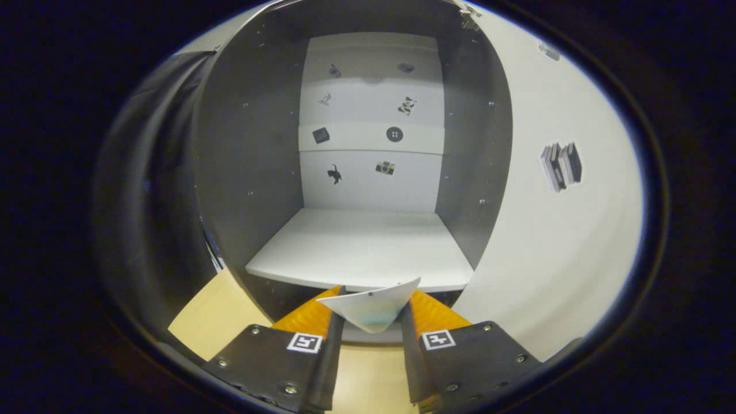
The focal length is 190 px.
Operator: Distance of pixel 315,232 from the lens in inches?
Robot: 14.2 inches
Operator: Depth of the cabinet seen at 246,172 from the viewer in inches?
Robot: 9.6 inches
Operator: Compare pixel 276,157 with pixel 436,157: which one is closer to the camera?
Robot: pixel 276,157
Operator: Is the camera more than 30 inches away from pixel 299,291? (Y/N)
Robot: N
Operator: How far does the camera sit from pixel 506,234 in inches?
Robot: 6.2 inches
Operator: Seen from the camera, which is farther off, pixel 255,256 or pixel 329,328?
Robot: pixel 255,256
